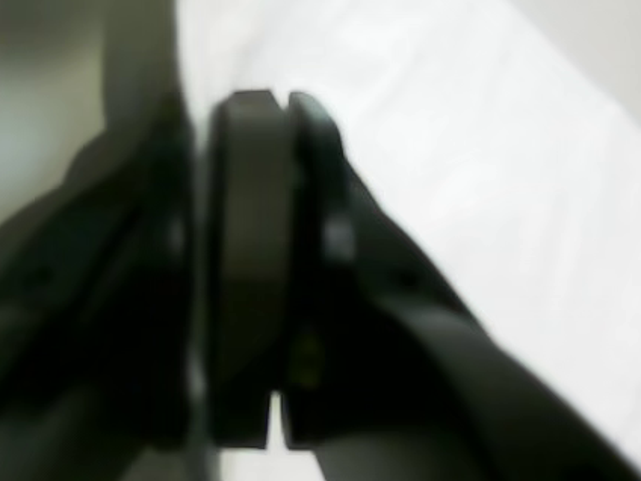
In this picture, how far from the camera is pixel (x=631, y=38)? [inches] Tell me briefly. Roughly 8.9 inches.
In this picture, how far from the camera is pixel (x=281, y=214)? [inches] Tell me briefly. Roughly 3.8 inches.
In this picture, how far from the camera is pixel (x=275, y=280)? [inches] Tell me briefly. Roughly 3.8 inches.
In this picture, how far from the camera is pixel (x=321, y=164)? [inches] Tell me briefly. Roughly 3.9 inches.
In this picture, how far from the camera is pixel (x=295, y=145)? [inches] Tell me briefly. Roughly 4.0 inches.
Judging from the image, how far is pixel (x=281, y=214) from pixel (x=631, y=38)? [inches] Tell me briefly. About 6.4 inches.
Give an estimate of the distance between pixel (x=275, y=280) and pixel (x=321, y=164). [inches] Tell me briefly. Best guess: 0.6 inches.
